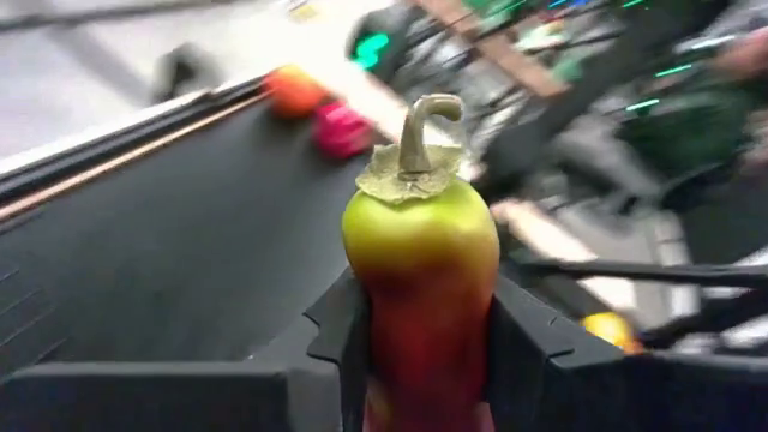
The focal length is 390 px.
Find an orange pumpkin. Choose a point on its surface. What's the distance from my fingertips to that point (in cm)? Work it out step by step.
Where the fingertips would meet: pixel (422, 287), depth ≈ 11.0 cm
Orange pumpkin: pixel (294, 88), depth ≈ 56.0 cm
Forward = object depth − fingertip depth = 56.0 − 11.0 = 45.0 cm
Right of the fingertips ≈ -14.3 cm
Down from the fingertips ≈ -20.9 cm
Distance = √(forward² + right² + down²) = √(45.0² + (-14.3)² + (-20.9)²) = 51.6 cm
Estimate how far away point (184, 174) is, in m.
0.435
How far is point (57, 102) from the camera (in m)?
1.380
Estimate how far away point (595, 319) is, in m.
0.613
